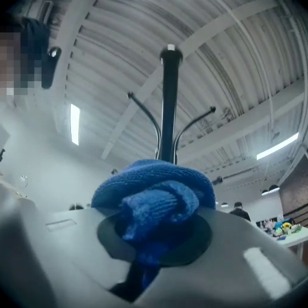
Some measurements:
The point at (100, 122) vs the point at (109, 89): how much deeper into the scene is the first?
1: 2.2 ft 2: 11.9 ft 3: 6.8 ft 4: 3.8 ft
1
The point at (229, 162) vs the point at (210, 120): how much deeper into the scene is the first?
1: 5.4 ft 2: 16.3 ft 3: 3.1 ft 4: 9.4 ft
3
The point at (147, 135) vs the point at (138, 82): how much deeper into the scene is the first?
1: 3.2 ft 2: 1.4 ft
1
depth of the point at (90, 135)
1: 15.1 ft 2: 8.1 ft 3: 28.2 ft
2
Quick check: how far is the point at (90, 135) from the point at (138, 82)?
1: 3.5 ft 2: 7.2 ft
2
